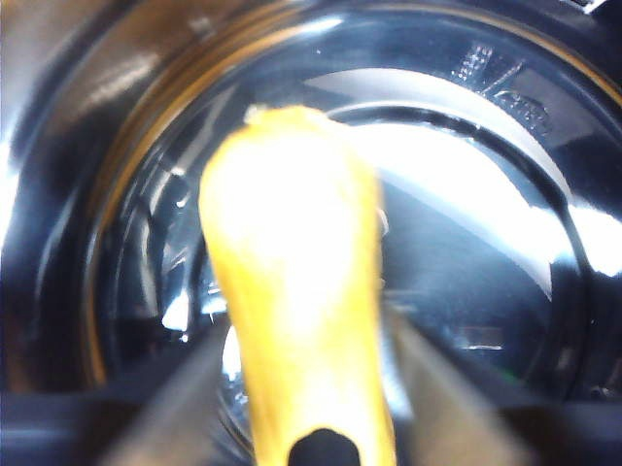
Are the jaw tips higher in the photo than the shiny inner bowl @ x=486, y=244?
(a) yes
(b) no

b

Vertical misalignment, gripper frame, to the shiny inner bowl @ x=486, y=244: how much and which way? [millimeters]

up 11 millimeters

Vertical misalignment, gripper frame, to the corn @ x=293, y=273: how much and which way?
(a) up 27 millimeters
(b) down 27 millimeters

a

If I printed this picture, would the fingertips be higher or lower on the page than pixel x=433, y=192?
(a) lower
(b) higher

a

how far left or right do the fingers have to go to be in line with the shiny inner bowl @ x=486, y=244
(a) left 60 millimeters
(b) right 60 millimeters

b

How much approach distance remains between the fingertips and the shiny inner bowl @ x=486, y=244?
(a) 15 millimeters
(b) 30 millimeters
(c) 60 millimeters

b

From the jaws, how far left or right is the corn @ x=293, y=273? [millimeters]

left 6 millimeters

